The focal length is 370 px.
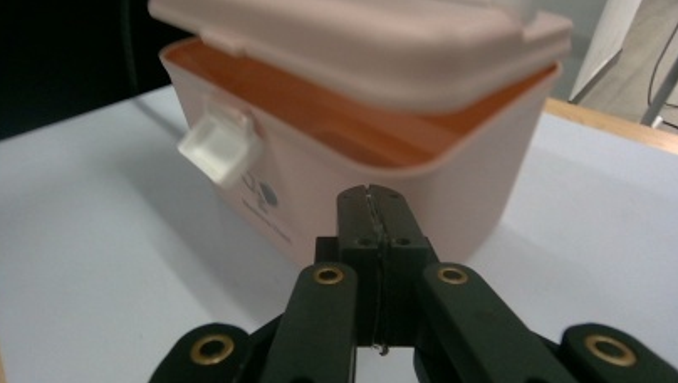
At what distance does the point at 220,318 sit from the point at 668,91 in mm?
1748

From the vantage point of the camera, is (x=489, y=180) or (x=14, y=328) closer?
(x=489, y=180)

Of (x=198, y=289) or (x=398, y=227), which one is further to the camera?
(x=198, y=289)

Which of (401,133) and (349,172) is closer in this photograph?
(349,172)

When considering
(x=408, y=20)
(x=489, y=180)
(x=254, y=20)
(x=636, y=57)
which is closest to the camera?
(x=408, y=20)

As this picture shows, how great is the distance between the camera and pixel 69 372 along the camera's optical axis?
0.21 meters

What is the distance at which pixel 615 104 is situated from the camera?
1.65 metres

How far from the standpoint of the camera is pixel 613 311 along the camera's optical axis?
22.4cm

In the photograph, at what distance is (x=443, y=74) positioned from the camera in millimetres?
119

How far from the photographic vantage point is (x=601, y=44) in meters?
1.54

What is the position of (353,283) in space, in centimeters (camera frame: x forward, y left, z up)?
(6.8, -0.3, -1.7)

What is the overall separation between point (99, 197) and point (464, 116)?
32.3 centimetres

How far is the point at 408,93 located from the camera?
0.12 m

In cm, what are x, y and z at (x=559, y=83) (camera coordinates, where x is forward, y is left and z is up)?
(154.2, -93.3, 45.8)

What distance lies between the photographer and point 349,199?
0.11 meters

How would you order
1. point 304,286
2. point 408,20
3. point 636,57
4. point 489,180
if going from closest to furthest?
point 304,286 → point 408,20 → point 489,180 → point 636,57

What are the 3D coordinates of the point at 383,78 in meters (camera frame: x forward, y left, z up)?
(0.122, -0.015, 0.038)

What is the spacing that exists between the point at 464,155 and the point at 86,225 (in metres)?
0.31

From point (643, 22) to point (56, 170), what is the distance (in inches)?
126.95

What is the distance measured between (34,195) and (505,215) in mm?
421

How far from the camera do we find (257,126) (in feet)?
0.59

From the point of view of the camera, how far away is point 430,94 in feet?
0.40

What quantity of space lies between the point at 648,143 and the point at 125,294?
0.51 metres
